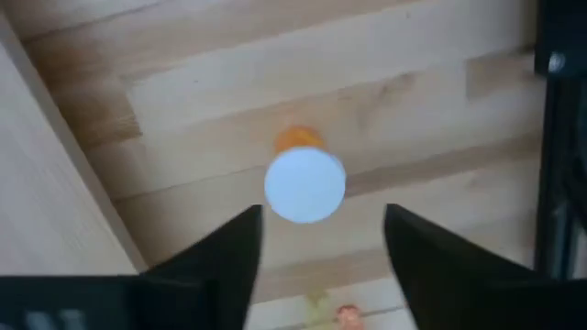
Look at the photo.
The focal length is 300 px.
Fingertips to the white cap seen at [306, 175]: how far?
Distance is 56 millimetres.
